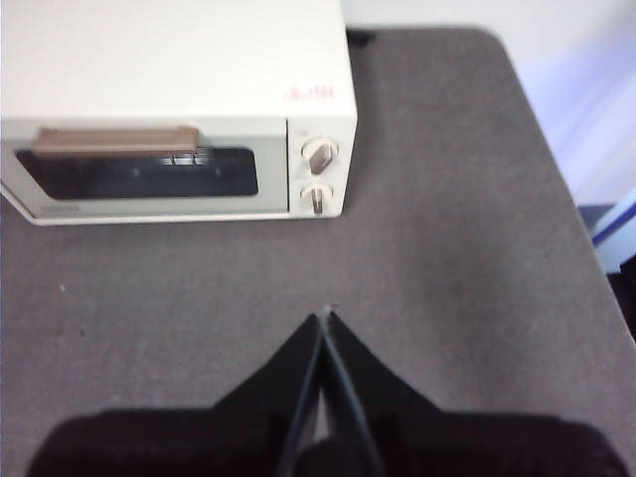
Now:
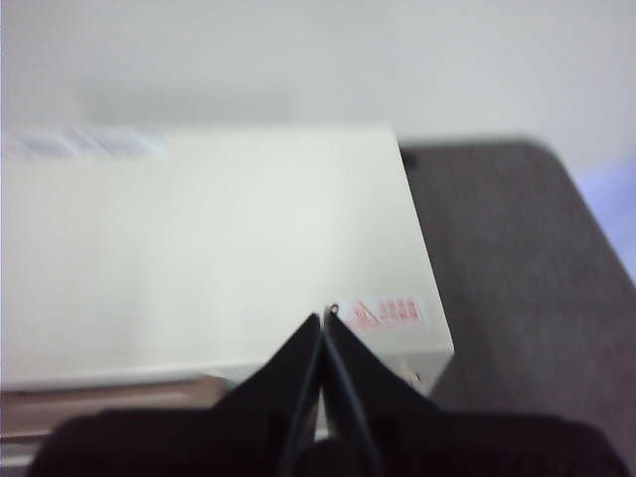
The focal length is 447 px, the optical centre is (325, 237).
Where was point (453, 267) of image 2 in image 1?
[396, 122]
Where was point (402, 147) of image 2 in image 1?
[367, 27]
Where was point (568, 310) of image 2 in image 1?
[483, 155]
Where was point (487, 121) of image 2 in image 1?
[441, 4]
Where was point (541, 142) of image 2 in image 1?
[489, 28]
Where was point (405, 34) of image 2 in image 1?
out of view
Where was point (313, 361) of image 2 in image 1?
on the gripper
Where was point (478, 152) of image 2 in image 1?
[433, 34]
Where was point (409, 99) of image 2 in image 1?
out of view
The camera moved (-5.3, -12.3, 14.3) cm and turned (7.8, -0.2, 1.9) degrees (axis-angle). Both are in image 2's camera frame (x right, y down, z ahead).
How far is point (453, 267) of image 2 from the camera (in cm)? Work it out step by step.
In image 1: (396, 122)
Lens distortion: small
Corrected for the turn = (396, 122) rotated by (-7.8, 0.2, -1.9) degrees = (393, 183)
Shift in y = 183 − 267 = -84 px
Pixels from centre = 183 − 237 = -54 px
Depth = (focal length × move down − pixels from centre × move ahead) / shift = (447 × (-12.3) − (-54) × 14.3) / (-84) = (-5498.1 − (-772.2)) / (-84) = -4725.9 / (-84) = 56.3 cm
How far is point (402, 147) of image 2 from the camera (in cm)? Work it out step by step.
In image 1: (367, 27)
Lens distortion: small
Corrected for the turn = (367, 27) rotated by (-7.8, 0.2, -1.9) degrees = (361, 96)
Shift in y = 96 − 147 = -51 px
Pixels from centre = 96 − 237 = -141 px
Depth = (focal length × move down − pixels from centre × move ahead) / shift = (447 × (-12.3) − (-141) × 14.3) / (-51) = (-5498.1 − (-2016.3)) / (-51) = -3481.8 / (-51) = 68.3 cm
